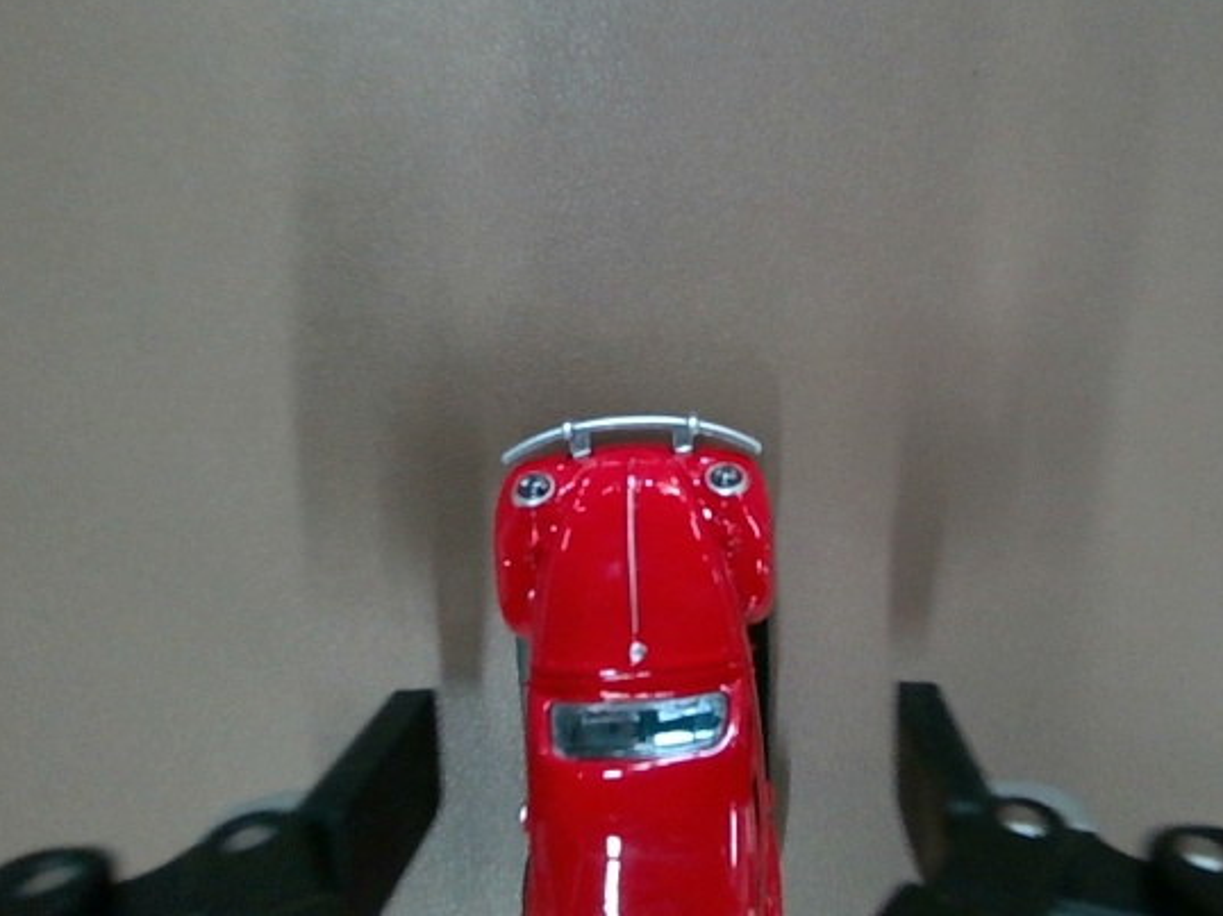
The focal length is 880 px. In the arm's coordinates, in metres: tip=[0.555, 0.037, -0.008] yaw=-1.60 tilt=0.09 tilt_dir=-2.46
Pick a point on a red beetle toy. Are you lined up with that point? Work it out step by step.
Red beetle toy: pixel (639, 698)
Where the gripper would land: (670, 713)
Gap right in the image: about -0.004 m
Gap up in the image: about 0.023 m
Image right, in the arm's axes = (cos(yaw), sin(yaw)) = (cos(-1.60), sin(-1.60)) = (-0.029, -1.000)
Image up, in the arm's axes = (-sin(yaw), cos(yaw)) = (1.000, -0.029)
Move = gap right * image right + gap up * image up = -0.004 * (-0.029, -1.000) + 0.023 * (1.000, -0.029) = (0.023, 0.003) m
New position = tip + move = (0.555, 0.037) + (0.023, 0.003) = (0.578, 0.040) m
Distance to move = sqrt(0.023^2 + 0.003^2) = 0.023 m
Lined up (within 0.02 m)? 0.023 >= 0.02, so no
